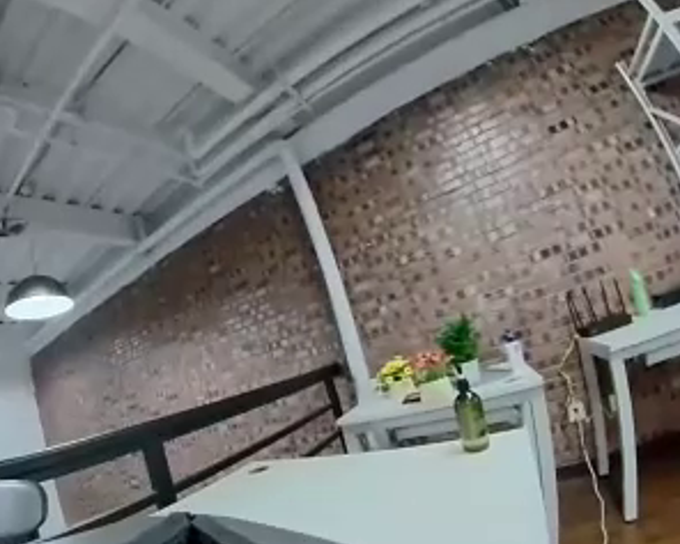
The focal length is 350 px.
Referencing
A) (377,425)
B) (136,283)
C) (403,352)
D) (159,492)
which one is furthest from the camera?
(136,283)

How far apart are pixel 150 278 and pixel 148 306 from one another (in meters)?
0.258

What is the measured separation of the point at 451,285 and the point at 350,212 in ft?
2.370

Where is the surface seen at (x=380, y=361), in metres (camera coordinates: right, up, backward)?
(0.244, -0.500, -2.037)

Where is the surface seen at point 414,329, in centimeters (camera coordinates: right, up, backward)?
(41.4, -30.2, -199.6)

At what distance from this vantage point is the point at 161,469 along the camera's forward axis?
799 mm

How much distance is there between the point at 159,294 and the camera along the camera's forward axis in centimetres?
273.7

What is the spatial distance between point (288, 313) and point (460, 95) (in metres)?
1.655

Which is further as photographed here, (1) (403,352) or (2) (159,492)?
(1) (403,352)

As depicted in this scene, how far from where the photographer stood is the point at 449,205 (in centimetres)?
202.1

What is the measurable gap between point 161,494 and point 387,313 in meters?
1.549

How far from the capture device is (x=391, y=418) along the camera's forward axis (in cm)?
122.6

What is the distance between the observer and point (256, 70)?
2250 mm

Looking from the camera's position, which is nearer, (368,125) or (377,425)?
(377,425)

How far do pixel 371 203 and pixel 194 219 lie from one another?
138.0 cm

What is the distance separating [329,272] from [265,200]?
0.802m

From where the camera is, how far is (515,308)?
1.818 m

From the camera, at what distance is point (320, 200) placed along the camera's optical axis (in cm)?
231.8

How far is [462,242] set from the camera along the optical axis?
77.42 inches

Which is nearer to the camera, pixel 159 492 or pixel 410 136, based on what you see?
pixel 159 492

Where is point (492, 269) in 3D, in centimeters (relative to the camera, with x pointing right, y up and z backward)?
(78.0, 2.9, -188.9)

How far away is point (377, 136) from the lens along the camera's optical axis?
222.6 centimetres

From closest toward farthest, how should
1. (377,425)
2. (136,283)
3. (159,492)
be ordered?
(159,492) < (377,425) < (136,283)
